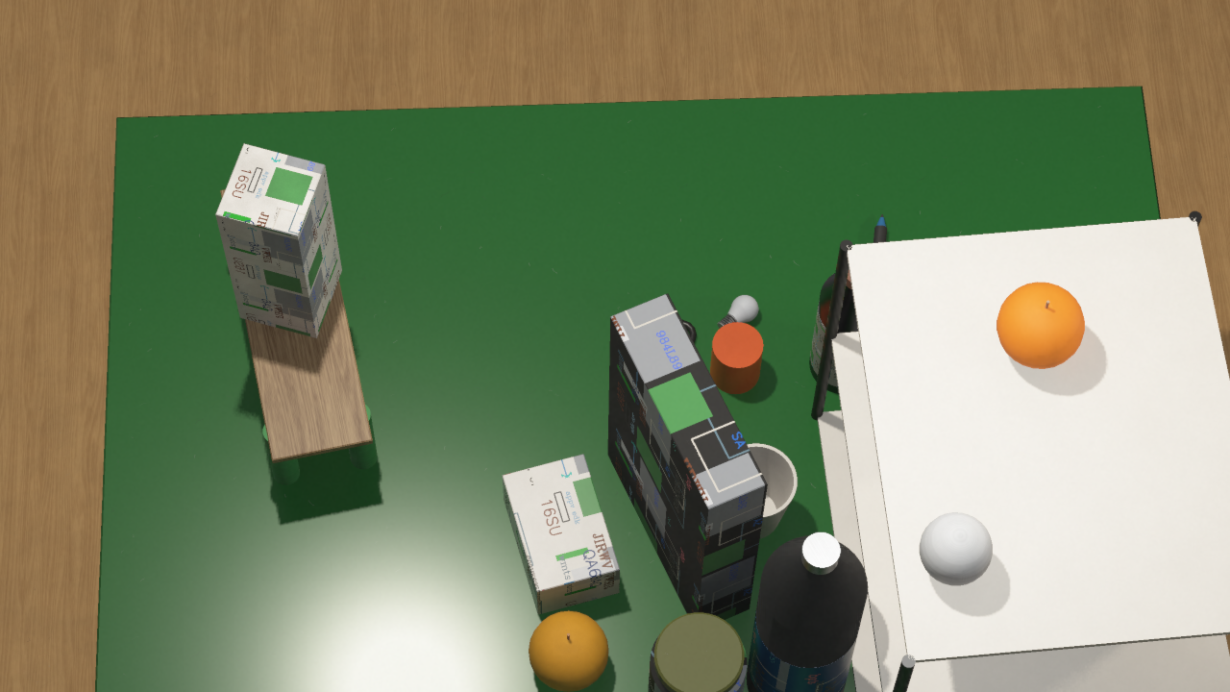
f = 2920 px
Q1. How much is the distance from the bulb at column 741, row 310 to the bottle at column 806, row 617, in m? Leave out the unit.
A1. 0.45

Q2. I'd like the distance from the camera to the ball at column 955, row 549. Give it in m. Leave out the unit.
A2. 2.23

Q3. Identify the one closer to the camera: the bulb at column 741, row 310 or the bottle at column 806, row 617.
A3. bottle

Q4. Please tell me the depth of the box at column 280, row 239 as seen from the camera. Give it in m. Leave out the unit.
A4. 2.47

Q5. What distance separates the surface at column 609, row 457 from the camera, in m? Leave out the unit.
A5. 2.69

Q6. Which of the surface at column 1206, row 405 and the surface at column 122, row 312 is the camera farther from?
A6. surface at column 122, row 312

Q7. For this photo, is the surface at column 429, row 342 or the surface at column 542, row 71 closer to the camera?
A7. surface at column 429, row 342

